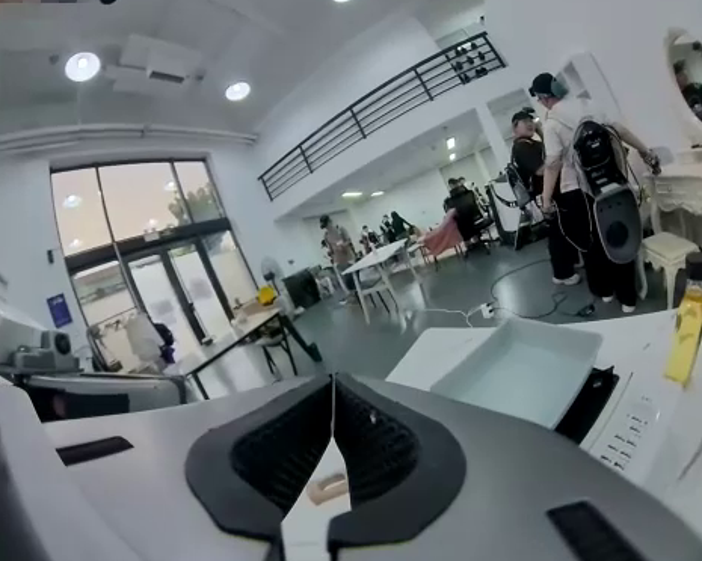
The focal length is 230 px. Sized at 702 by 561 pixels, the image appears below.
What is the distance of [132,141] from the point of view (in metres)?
2.88

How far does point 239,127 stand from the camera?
4769mm

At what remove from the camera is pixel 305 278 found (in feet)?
16.88

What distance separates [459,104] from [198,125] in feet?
17.81

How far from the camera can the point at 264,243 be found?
520.7 cm

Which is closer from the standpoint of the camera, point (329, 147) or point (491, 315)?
point (491, 315)

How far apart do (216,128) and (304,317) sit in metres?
4.88

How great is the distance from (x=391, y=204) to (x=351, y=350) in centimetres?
632.6

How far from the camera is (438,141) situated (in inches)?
170.77

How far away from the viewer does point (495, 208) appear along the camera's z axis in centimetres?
316.2

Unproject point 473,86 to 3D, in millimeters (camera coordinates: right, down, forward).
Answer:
(2218, -3321, 3012)

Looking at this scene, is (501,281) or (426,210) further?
(426,210)

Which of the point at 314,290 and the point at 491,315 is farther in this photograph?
the point at 314,290

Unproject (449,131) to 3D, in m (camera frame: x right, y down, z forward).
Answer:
(2.042, -2.966, 3.975)

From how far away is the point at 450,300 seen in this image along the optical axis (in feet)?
8.50

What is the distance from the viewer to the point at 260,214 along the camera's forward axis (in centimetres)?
523.2

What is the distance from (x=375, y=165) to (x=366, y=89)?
5.172 ft

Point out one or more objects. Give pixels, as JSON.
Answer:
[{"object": "stove", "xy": [627, 427]}, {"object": "pan", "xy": [520, 368]}]
